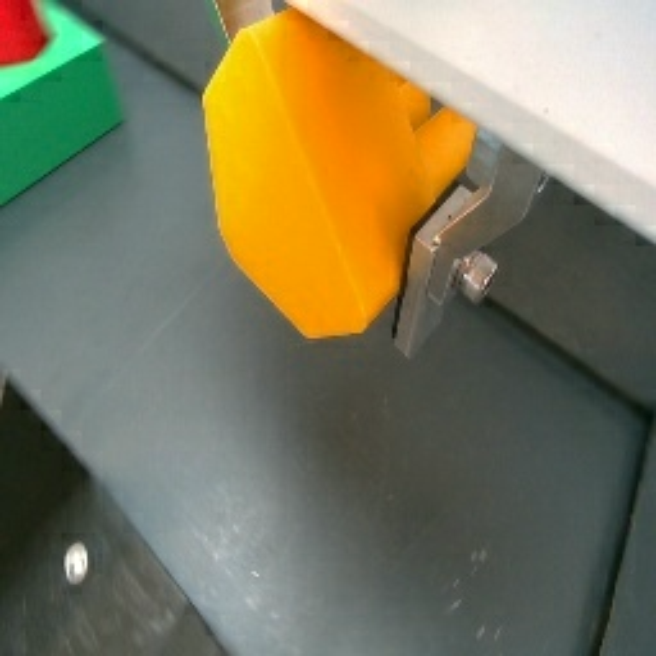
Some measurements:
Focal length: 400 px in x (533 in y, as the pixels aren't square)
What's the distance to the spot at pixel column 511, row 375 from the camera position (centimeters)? 23.6 centimeters
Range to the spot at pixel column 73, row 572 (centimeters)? 17.0 centimeters
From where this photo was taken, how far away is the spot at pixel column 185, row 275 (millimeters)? 261 millimeters
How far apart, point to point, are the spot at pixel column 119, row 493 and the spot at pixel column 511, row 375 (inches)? 8.7 inches
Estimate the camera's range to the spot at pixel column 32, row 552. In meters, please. 0.177 meters
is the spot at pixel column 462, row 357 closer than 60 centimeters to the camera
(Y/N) Y
